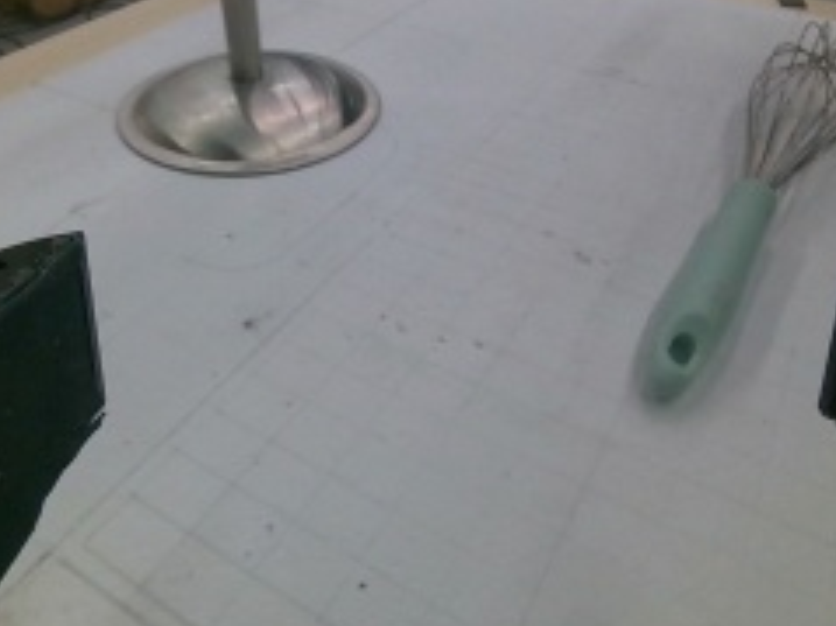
The distance between the lens and the whisk is 46 cm.
